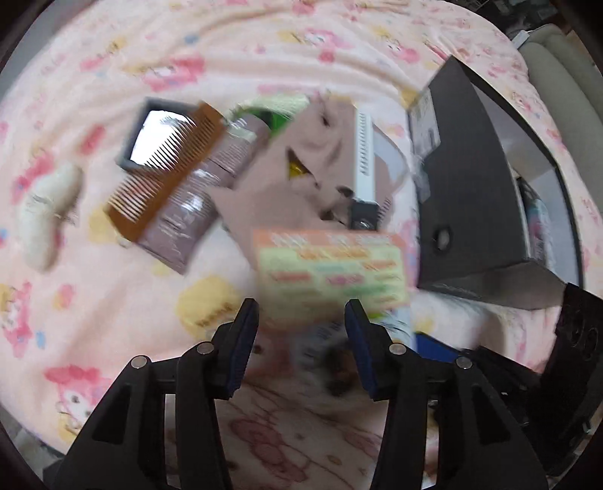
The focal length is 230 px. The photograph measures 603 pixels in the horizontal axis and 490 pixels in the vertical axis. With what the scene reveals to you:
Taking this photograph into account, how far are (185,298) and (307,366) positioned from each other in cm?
8.4

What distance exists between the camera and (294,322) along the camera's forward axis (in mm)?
128

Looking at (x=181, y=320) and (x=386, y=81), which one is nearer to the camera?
(x=181, y=320)

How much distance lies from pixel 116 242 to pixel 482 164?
0.244 m

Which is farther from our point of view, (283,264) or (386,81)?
(386,81)

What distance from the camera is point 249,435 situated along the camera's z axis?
11.0 cm

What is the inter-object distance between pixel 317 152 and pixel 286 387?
154 mm

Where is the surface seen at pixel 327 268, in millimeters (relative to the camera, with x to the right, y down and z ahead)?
(15, 11, 125)

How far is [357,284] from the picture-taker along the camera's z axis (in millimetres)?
128

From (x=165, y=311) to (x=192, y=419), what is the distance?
91 mm

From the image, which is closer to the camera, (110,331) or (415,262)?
(110,331)

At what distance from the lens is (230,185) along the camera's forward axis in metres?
0.134

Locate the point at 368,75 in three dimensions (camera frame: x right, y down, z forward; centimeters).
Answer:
(7.9, -20.0, 20.4)

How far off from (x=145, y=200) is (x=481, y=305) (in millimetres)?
297

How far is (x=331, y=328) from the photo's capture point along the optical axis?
5.09 inches

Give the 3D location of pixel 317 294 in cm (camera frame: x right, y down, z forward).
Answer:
(0.9, 2.5, 12.5)

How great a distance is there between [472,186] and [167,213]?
0.195 meters

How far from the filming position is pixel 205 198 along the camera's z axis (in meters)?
0.127

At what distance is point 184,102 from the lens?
151 mm

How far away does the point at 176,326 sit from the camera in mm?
120

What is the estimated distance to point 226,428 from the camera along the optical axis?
10.9cm
